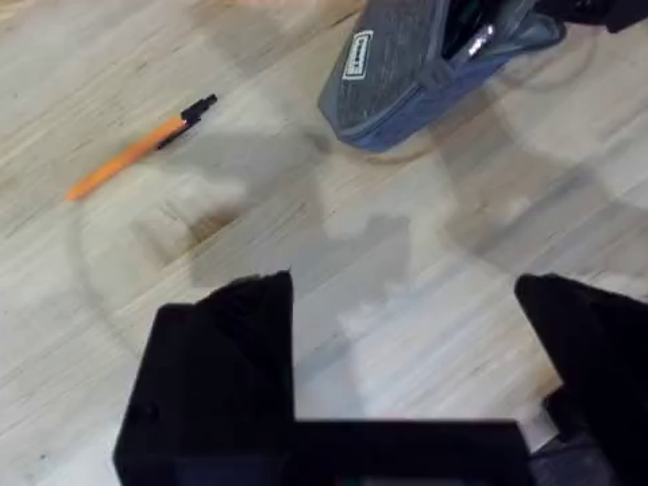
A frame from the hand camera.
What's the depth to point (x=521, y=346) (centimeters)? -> Looks like 49.2cm.
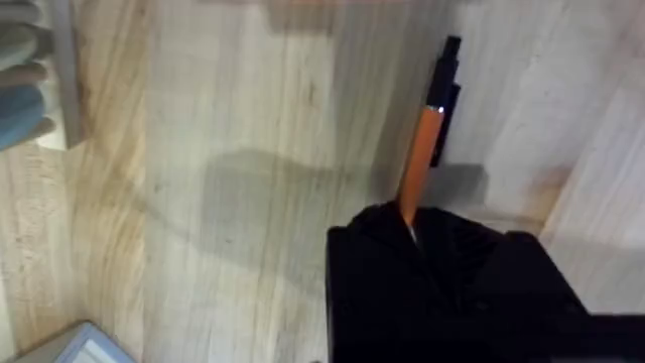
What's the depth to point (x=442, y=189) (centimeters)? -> Looks like 20.5cm.
